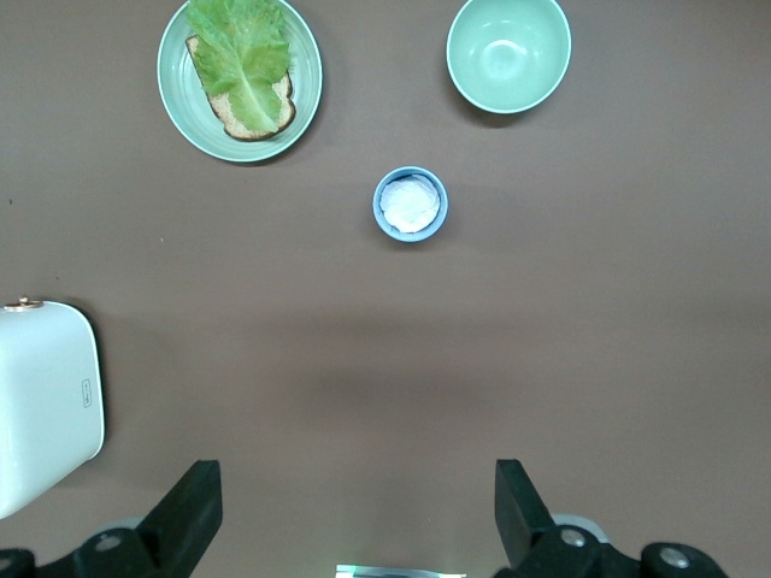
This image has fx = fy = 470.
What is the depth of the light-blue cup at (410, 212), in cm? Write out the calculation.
True span: about 8.4 cm
Endpoints: (410, 166), (410, 241)
Span in pixels = 241 - 166 = 75 px
Distance = focal length * true span / span in pixels = 470 * 8.4 / 75 = 52.6 cm
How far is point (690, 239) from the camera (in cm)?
58.8
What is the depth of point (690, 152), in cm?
56.9
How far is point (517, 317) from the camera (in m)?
0.616
